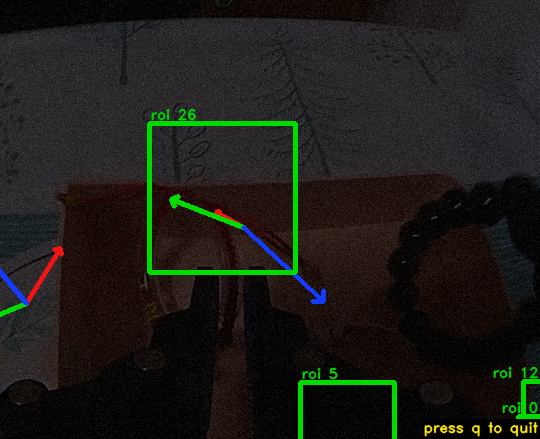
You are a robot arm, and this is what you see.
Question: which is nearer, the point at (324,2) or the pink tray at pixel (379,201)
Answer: pink tray at pixel (379,201)

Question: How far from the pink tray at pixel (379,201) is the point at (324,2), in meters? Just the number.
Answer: 0.696

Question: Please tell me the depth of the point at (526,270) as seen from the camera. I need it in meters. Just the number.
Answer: 0.223

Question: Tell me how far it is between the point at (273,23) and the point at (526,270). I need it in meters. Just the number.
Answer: 0.254

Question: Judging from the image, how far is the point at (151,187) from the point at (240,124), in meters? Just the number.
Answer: 0.099

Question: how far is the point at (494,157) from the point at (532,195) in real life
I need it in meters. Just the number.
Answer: 0.191

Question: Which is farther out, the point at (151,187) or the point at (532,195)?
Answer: point at (151,187)

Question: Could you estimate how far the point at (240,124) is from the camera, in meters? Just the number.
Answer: 0.238

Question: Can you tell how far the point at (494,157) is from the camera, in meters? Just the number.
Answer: 0.265

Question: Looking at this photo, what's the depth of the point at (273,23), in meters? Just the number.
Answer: 0.292

